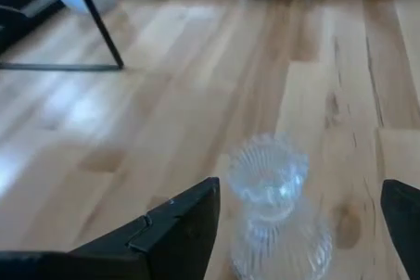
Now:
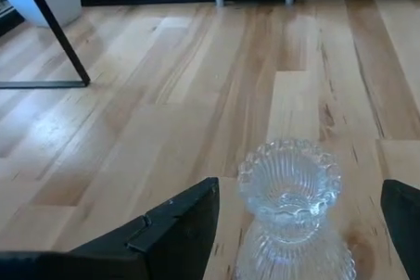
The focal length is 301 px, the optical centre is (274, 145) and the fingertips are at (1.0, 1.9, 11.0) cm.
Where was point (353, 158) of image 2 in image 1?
[353, 144]
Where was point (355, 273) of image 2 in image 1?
[331, 244]
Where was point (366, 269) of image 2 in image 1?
[353, 236]
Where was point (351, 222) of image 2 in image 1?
[345, 197]
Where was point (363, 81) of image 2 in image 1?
[370, 73]
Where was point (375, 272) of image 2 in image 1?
[360, 238]
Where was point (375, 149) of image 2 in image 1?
[374, 137]
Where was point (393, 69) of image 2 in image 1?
[400, 61]
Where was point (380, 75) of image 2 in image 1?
[387, 67]
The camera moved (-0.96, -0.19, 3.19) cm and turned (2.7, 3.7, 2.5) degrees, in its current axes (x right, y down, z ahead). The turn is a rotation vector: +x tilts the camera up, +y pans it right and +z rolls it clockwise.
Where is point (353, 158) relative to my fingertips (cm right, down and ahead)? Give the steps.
Match in image 1: (353, 144)
Lens distortion: small
Corrected for the turn = (353, 144) rotated by (-2.7, -3.7, -2.5) degrees = (333, 155)
Parallax in x = 333 - 353 = -20 px
Pixels from centre = 333 - 274 = 59 px
Depth = (focal length * move right - pixels from centre * move ahead) / parallax = (301 * (-0.96) - 59 * 3.19) / (-20) = (-288.96 - 188.21) / (-20) = -477.17 / (-20) = 23.9 cm
Right of the camera = (x - centre x) * depth / focal length = (353 - 274) * 23.9 / 301 = 6.3 cm
Down from the camera = (y - centre y) * depth / focal length = (158 - 145) * 23.9 / 301 = 1.0 cm
From the fingertips = (right, down, depth) - fingertips = (6.3, 1.0, 23.9) - (1.0, 1.9, 11.0) = (5.3, -0.9, 12.9) cm
Would the fingertips close on that exact spot? no
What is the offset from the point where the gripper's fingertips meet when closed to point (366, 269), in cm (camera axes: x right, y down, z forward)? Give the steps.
Match in image 1: (353, 236)
Lens distortion: small
Corrected for the turn = (353, 236) rotated by (-2.7, -3.7, -2.5) degrees = (338, 247)
Parallax in x = 338 - 366 = -28 px
Pixels from centre = 338 - 274 = 64 px
Depth = (focal length * move right - pixels from centre * move ahead) / parallax = (301 * (-0.96) - 64 * 3.19) / (-28) = (-288.96 - 204.16) / (-28) = -493.12 / (-28) = 17.6 cm
Right of the camera = (x - centre x) * depth / focal length = (366 - 274) * 17.6 / 301 = 5.4 cm
Down from the camera = (y - centre y) * depth / focal length = (269 - 145) * 17.6 / 301 = 7.3 cm
From the fingertips = (right, down, depth) - fingertips = (5.4, 7.3, 17.6) - (1.0, 1.9, 11.0) = (4.4, 5.4, 6.6) cm
Would the fingertips close on that exact spot? no
